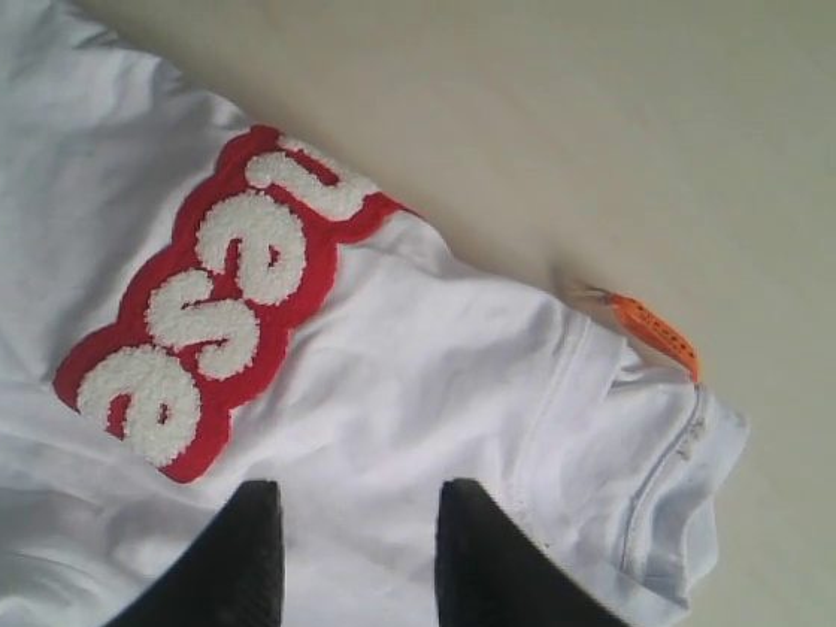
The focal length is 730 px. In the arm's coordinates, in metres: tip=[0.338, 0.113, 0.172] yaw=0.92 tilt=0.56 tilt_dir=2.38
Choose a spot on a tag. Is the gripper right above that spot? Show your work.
Tag: at (657, 336)
Spot straight below the gripper: (319, 500)
Gap right in the picture ≈ 0.141 m
Gap up in the picture ≈ 0.069 m
Picture right, in the arm's axes = (cos(yaw), sin(yaw)) = (cos(0.92), sin(0.92)) = (0.606, 0.796)
Picture up, in the arm's axes = (-sin(yaw), cos(yaw)) = (-0.796, 0.606)
Move = gap right × picture right + gap up × picture up = 0.141 × (0.606, 0.796) + 0.069 × (-0.796, 0.606) = (0.031, 0.154) m
Goal = tip + move = (0.338, 0.113) + (0.031, 0.154) = (0.369, 0.267) m
Distance to move = √(0.031² + 0.154²) = 0.157 m
Lined up (within 0.02 m)? 0.157 ≥ 0.02, so no
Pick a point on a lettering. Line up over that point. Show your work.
Lettering: at (218, 293)
Spot straight below the gripper: (319, 500)
Gap right in the picture ≈ -0.041 m
Gap up in the picture ≈ 0.076 m
Picture right, in the arm's axes = (cos(yaw), sin(yaw)) = (cos(0.92), sin(0.92)) = (0.606, 0.796)
Picture up, in the arm's axes = (-sin(yaw), cos(yaw)) = (-0.796, 0.606)
Move = gap right × picture right + gap up × picture up = -0.041 × (0.606, 0.796) + 0.076 × (-0.796, 0.606) = (-0.085, 0.013) m
Goal = tip + move = (0.338, 0.113) + (-0.085, 0.013) = (0.253, 0.126) m
Distance to move = √((-0.085)² + 0.013²) = 0.086 m
Already lined up (within 0.02 m)? 0.086 ≥ 0.02, so no
